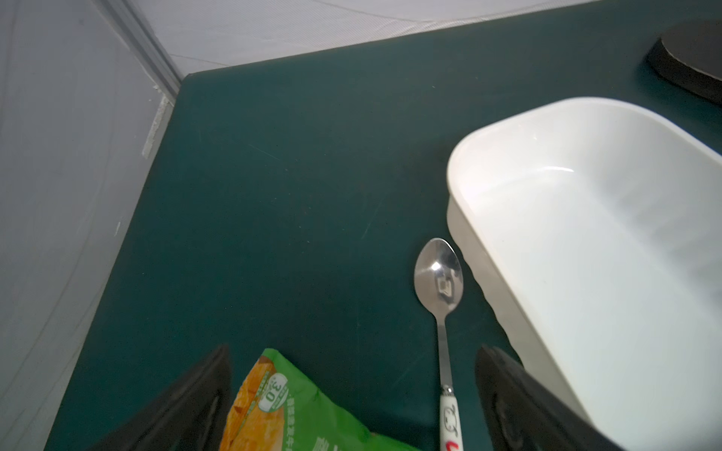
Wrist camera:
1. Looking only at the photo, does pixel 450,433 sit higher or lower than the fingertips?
lower
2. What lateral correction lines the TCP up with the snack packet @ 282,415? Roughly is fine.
left: 4 cm
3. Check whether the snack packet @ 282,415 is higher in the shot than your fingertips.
no
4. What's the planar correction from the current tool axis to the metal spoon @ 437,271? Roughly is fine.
right: 6 cm / down: 3 cm
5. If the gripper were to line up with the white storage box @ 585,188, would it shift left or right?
right
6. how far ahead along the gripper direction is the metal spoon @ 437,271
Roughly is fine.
9 cm
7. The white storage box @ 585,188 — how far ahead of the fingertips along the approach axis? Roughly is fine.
15 cm
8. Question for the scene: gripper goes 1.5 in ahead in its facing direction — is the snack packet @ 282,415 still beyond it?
no
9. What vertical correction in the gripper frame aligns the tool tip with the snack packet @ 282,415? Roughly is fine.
down: 8 cm
